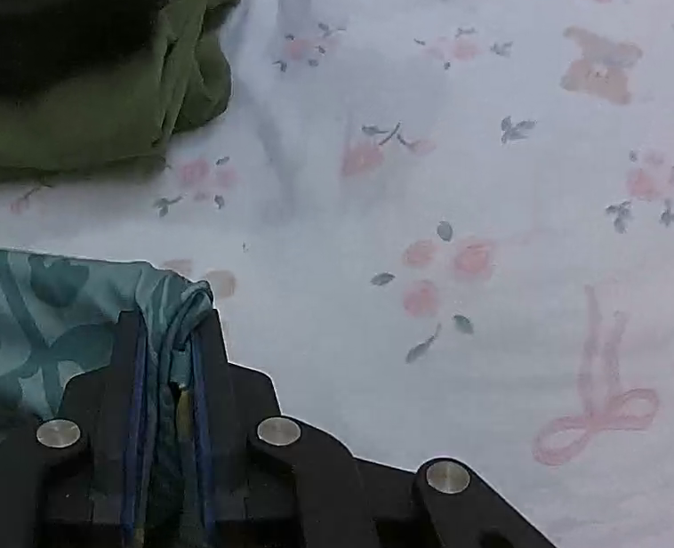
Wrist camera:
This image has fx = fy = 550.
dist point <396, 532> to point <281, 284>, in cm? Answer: It's about 16.3cm.
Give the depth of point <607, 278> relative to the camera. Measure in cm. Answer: Estimated at 21.5cm.
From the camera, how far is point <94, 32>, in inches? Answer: Somewhere near 10.2in.
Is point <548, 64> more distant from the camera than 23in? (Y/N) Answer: N
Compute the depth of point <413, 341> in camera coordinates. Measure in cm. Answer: That's 21.2cm.
